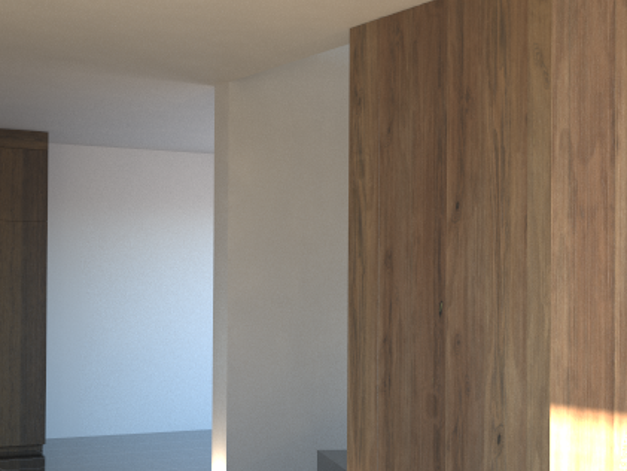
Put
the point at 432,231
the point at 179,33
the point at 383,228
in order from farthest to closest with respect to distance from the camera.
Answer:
the point at 179,33 → the point at 383,228 → the point at 432,231

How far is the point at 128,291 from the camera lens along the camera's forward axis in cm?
1268

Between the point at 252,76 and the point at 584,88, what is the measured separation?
5014 millimetres

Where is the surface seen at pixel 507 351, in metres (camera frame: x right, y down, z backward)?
(0.81, 0.48, -5.47)

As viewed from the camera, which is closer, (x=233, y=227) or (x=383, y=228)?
(x=383, y=228)

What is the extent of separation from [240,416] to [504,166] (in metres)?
3.56

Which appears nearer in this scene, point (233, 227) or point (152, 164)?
point (233, 227)

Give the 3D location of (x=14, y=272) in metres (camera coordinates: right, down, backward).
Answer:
(-2.48, 0.31, -11.31)

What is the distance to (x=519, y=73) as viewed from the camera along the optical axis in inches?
214

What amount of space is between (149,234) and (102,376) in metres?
1.41

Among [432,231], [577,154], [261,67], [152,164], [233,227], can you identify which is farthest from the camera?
[152,164]

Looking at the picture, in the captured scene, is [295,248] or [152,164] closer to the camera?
[295,248]

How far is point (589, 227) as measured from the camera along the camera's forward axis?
12.3 feet

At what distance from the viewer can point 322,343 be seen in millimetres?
8713

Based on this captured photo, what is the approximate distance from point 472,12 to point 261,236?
10.4 ft

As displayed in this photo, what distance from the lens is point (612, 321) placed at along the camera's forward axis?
365cm

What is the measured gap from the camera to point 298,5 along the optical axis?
6236mm

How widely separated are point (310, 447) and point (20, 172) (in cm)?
410

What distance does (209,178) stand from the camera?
13105mm

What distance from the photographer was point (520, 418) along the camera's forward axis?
211 inches

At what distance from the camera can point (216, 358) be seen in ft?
28.4

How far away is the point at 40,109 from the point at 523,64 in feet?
18.0

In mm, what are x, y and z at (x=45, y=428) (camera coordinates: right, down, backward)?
(-2250, 1632, -11385)
